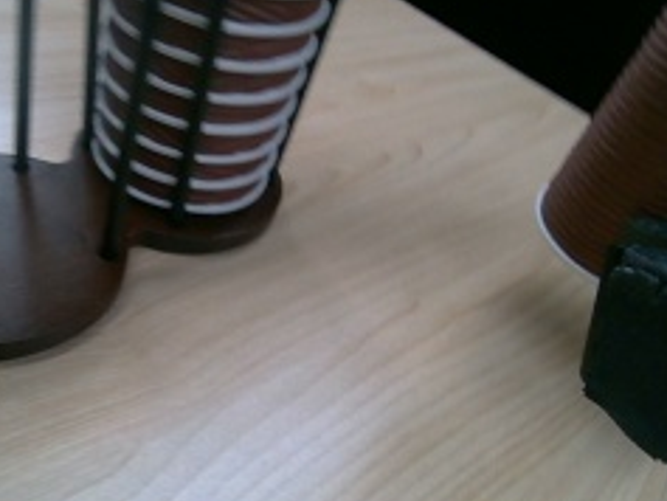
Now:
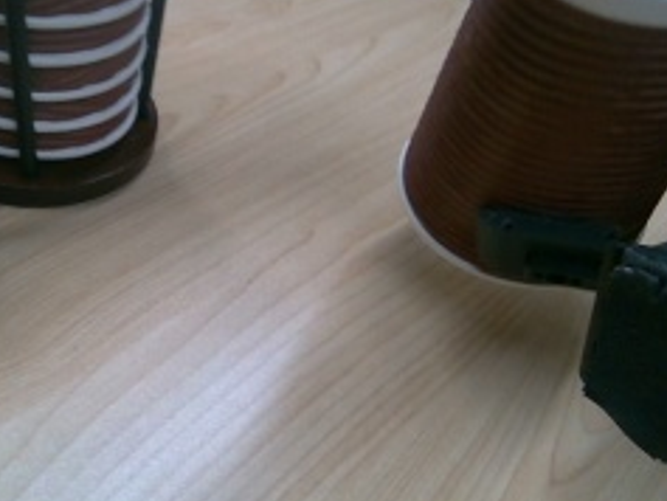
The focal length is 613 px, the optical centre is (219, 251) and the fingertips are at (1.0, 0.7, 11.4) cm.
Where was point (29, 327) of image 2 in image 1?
[171, 359]
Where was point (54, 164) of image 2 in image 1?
[198, 217]
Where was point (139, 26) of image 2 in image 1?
[286, 106]
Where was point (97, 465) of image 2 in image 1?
[231, 488]
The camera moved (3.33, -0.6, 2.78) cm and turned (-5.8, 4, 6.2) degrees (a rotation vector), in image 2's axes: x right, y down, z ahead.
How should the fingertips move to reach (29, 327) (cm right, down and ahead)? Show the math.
Match in image 1: (171, 359)
Lens distortion: small
Corrected for the turn = (171, 359) rotated by (5.8, -4, -6.2) degrees = (137, 303)
Shift in x = 137 - 29 = 108 px
Pixels from centre = 137 - 219 = -82 px
Depth = (focal length · move right - pixels from centre · move ahead) / shift = (613 · 3.33 - (-82) · 2.78) / 108 = (2041.29 - (-227.96)) / 108 = 2269.25 / 108 = 21.0 cm
Right of the camera = (x - centre x) · depth / focal length = (29 - 219) · 21.0 / 613 = -6.5 cm
Down from the camera = (y - centre y) · depth / focal length = (327 - 251) · 21.0 / 613 = 2.6 cm
From the fingertips = (right, down, depth) - fingertips = (-6.5, 2.6, 21.0) - (1.0, 0.7, 11.4) = (-7.5, 1.9, 9.6) cm
Between the fingers? no
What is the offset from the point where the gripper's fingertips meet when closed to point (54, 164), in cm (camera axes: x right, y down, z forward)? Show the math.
Match in image 1: (198, 217)
Lens distortion: small
Corrected for the turn = (198, 217) rotated by (5.8, -4, -6.2) degrees = (148, 159)
Shift in x = 148 - 54 = 94 px
Pixels from centre = 148 - 219 = -71 px
Depth = (focal length · move right - pixels from centre · move ahead) / shift = (613 · 3.33 - (-71) · 2.78) / 94 = (2041.29 - (-197.38)) / 94 = 2238.67 / 94 = 23.8 cm
Right of the camera = (x - centre x) · depth / focal length = (54 - 219) · 23.8 / 613 = -6.4 cm
Down from the camera = (y - centre y) · depth / focal length = (164 - 251) · 23.8 / 613 = -3.4 cm
From the fingertips = (right, down, depth) - fingertips = (-6.4, -3.4, 23.8) - (1.0, 0.7, 11.4) = (-7.4, -4.1, 12.4) cm
Between the fingers? no
